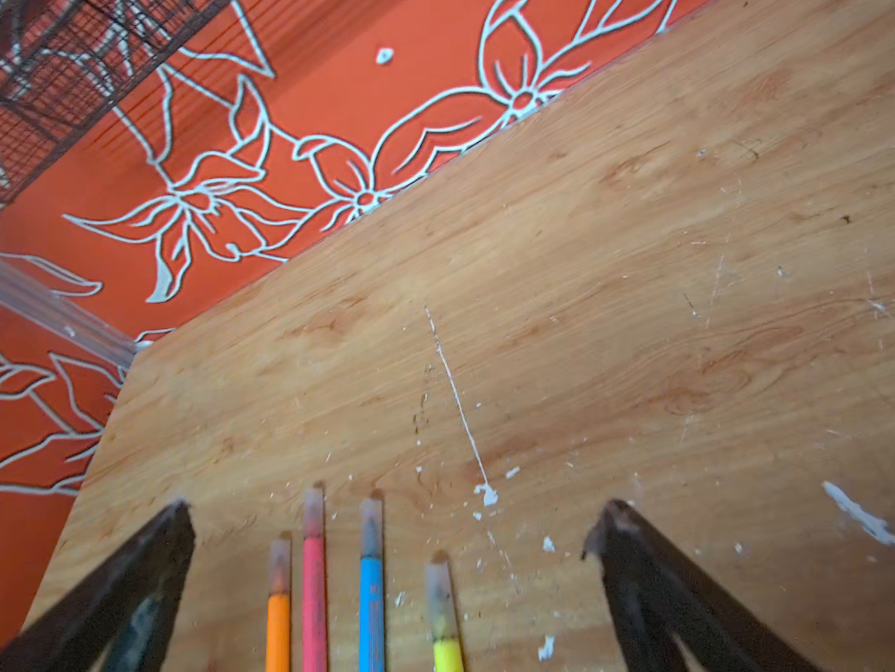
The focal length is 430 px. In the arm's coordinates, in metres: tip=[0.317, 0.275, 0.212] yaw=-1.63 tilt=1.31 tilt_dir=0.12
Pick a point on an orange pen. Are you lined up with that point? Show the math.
Orange pen: pixel (280, 549)
Going straight down, the gripper lands at: (623, 635)
Error right in the image ~ -0.229 m
Error up in the image ~ 0.068 m
Image right, in the arm's axes = (cos(yaw), sin(yaw)) = (cos(-1.63), sin(-1.63)) = (-0.059, -0.998)
Image up, in the arm's axes = (-sin(yaw), cos(yaw)) = (0.998, -0.059)
Move = error right * image right + error up * image up = -0.229 * (-0.059, -0.998) + 0.068 * (0.998, -0.059) = (0.081, 0.225) m
Goal = tip + move = (0.317, 0.275) + (0.081, 0.225) = (0.398, 0.500) m
Length of the move = sqrt(0.081**2 + 0.225**2) = 0.239 m
Lined up (within 0.02 m)? 0.239 >= 0.02, so no
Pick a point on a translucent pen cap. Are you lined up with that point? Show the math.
Translucent pen cap: pixel (440, 602)
Going straight down, the gripper lands at: (623, 635)
Error right in the image ~ -0.092 m
Error up in the image ~ 0.021 m
Image right, in the arm's axes = (cos(yaw), sin(yaw)) = (cos(-1.63), sin(-1.63)) = (-0.059, -0.998)
Image up, in the arm's axes = (-sin(yaw), cos(yaw)) = (0.998, -0.059)
Move = error right * image right + error up * image up = -0.092 * (-0.059, -0.998) + 0.021 * (0.998, -0.059) = (0.026, 0.091) m
Goal = tip + move = (0.317, 0.275) + (0.026, 0.091) = (0.343, 0.366) m
Length of the move = sqrt(0.026**2 + 0.091**2) = 0.095 m
Lined up (within 0.02 m)? 0.095 >= 0.02, so no
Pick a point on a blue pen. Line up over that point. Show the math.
Blue pen: pixel (373, 507)
Going straight down, the gripper lands at: (623, 635)
Error right in the image ~ -0.141 m
Error up in the image ~ 0.080 m
Image right, in the arm's axes = (cos(yaw), sin(yaw)) = (cos(-1.63), sin(-1.63)) = (-0.059, -0.998)
Image up, in the arm's axes = (-sin(yaw), cos(yaw)) = (0.998, -0.059)
Move = error right * image right + error up * image up = -0.141 * (-0.059, -0.998) + 0.080 * (0.998, -0.059) = (0.088, 0.136) m
Goal = tip + move = (0.317, 0.275) + (0.088, 0.136) = (0.405, 0.411) m
Length of the move = sqrt(0.088**2 + 0.136**2) = 0.162 m
Lined up before moving (within 0.02 m)? 0.162 >= 0.02, so no
